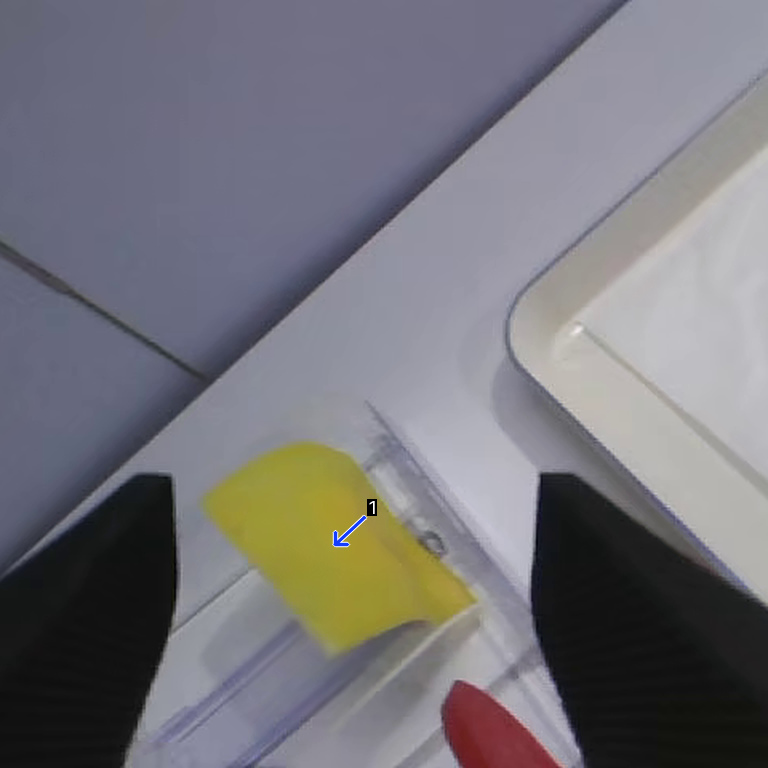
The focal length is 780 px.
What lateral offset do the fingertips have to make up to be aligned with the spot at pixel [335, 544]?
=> Something like 0.2 inches to the left.
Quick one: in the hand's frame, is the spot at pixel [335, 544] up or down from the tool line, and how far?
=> I'd say 3.3 inches down.
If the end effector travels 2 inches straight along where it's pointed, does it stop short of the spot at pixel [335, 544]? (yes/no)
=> Yes.
